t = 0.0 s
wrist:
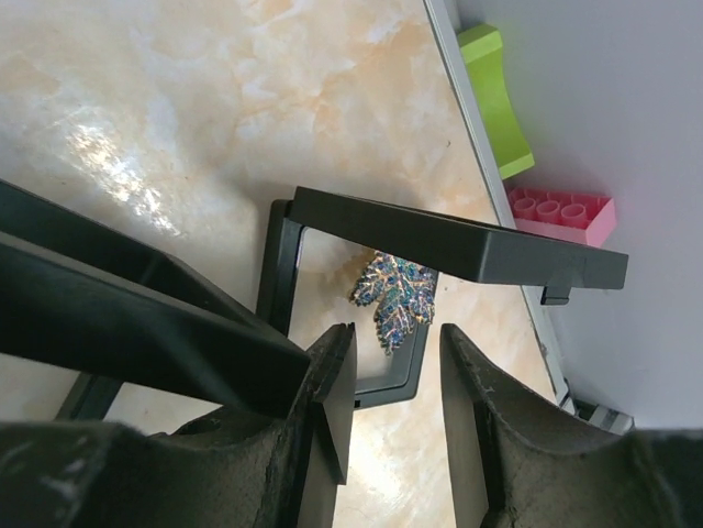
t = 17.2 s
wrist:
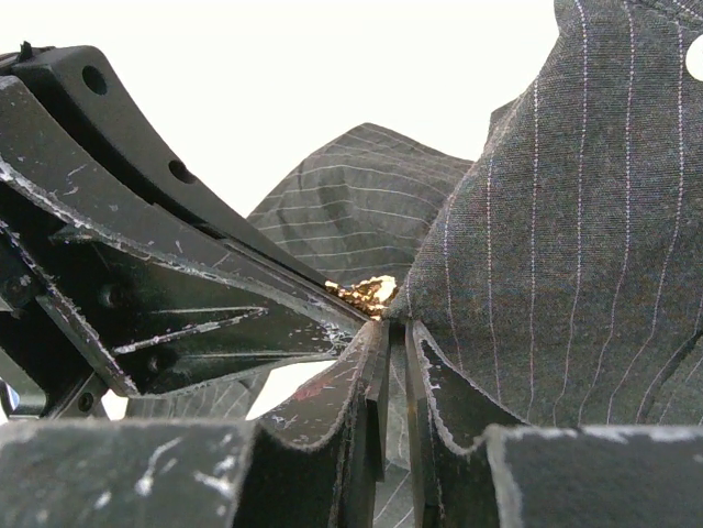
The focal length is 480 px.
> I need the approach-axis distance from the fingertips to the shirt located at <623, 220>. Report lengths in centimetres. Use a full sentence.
Along where the gripper points, the separation between its tips and the shirt located at <623, 220> is 1.9 cm.
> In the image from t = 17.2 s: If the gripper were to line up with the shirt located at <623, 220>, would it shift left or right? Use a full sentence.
Horizontally, the shirt located at <623, 220> is offset from the gripper to the right.
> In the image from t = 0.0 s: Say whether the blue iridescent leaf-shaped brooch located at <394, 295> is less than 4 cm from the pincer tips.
yes
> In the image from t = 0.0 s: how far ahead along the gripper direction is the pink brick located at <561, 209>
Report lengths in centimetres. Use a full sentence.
For the fingertips to be even with the pink brick located at <561, 209>, the arm must advance 12.6 cm.
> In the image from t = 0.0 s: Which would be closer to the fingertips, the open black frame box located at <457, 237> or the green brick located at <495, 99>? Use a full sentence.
Considering the open black frame box located at <457, 237> and the green brick located at <495, 99>, the one nearest the gripper tips turns out to be the open black frame box.
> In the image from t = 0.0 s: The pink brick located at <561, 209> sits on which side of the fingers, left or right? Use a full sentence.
To center on the pink brick located at <561, 209>, the arm must translate right.
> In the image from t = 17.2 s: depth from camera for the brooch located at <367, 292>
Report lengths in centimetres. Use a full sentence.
The distance from the camera to the brooch located at <367, 292> is 16.9 cm.
